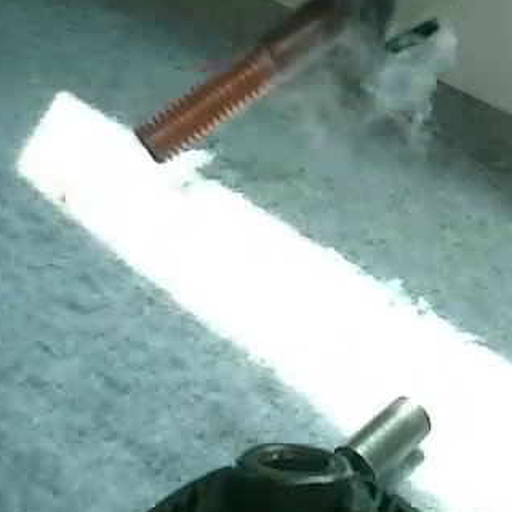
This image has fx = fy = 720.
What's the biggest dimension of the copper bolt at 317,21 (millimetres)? 46 millimeters
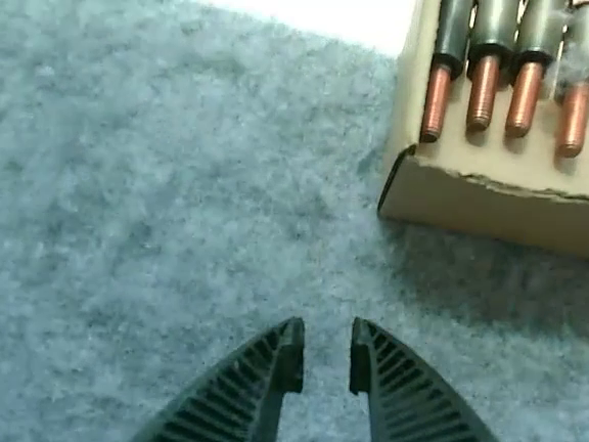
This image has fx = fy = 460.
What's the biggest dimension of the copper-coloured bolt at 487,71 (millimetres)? 31 millimeters
